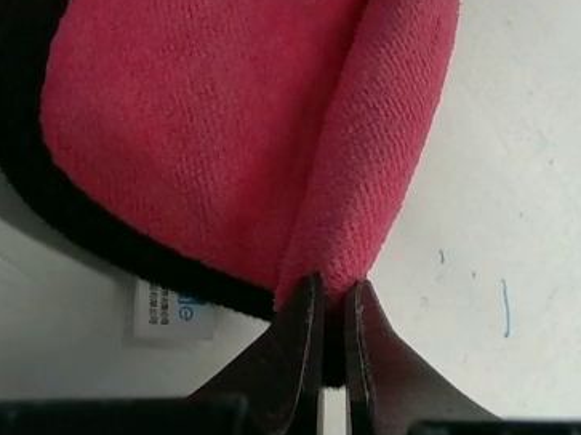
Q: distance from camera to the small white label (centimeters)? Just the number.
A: 16.7
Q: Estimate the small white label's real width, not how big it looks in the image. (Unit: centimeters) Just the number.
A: 1.2
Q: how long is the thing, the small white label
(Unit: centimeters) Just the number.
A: 2.2
